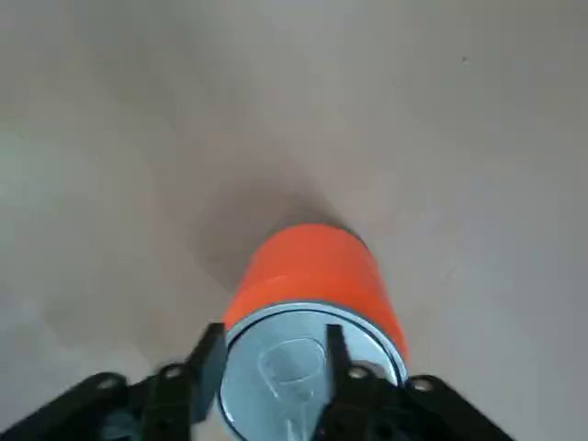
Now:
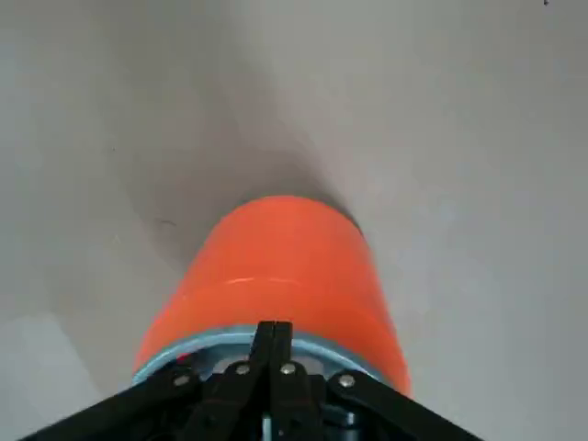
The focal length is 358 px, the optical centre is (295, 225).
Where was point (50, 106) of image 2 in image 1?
[123, 181]
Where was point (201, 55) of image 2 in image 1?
[229, 130]
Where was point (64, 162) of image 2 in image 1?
[135, 220]
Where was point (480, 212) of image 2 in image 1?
[460, 216]
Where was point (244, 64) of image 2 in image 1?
[261, 132]
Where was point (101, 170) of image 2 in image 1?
[162, 223]
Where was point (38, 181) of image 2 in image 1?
[116, 237]
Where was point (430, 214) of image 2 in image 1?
[419, 223]
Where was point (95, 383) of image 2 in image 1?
hidden
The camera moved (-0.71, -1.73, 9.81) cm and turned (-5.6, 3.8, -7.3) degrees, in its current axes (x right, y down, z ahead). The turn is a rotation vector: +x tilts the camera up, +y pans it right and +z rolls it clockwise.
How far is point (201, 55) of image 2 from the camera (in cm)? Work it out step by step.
Match in image 1: (229, 130)
Lens distortion: small
With the camera's turn undone = (229, 130) rotated by (5.6, -3.8, 7.3) degrees = (217, 80)
Shift in y = 80 - 55 = 25 px
Pixels from centre = 80 - 225 = -145 px
Depth = (focal length × move down - pixels from centre × move ahead) / shift = (358 × (-1.73) - (-145) × 9.81) / 25 = (-619.34 - (-1422.45)) / 25 = 803.11 / 25 = 32.1 cm
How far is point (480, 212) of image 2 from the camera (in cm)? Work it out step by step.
Match in image 1: (460, 216)
Lens distortion: small
With the camera's turn undone = (460, 216) rotated by (5.6, -3.8, 7.3) degrees = (435, 201)
Shift in x = 435 - 480 = -45 px
Pixels from centre = 435 - 295 = 140 px
Depth = (focal length × move right - pixels from centre × move ahead) / shift = (358 × (-0.71) - 140 × 9.81) / (-45) = (-254.18 - 1373.4) / (-45) = -1627.58 / (-45) = 36.2 cm
